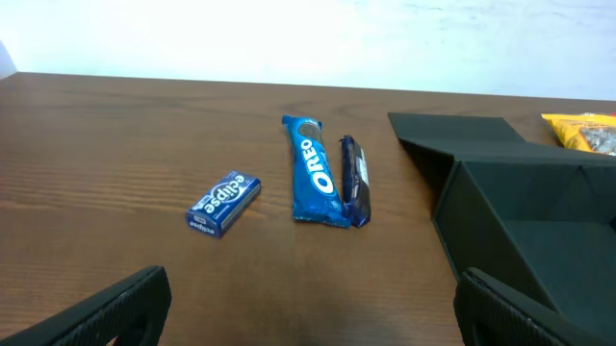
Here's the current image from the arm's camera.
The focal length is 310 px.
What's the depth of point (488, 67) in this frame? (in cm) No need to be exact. 61 cm
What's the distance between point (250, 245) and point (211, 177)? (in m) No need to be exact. 0.12 m
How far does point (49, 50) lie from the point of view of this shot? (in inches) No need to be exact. 23 in
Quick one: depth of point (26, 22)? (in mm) 557 mm
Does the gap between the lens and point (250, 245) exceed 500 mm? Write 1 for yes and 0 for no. 0
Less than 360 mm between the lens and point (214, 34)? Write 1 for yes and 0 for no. 0
